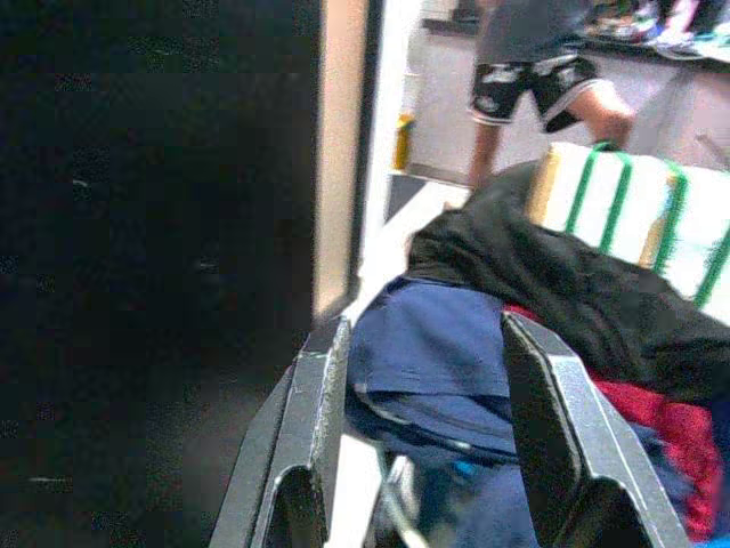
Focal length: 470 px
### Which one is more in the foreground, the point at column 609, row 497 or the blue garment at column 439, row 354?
The point at column 609, row 497

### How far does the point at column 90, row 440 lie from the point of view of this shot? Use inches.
Approx. 12.7 inches

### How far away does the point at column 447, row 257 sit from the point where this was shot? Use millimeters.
Approx. 419 millimeters

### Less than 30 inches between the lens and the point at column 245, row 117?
Yes

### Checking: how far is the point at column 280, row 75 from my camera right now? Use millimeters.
Approx. 425 millimeters

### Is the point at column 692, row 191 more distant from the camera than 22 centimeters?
Yes

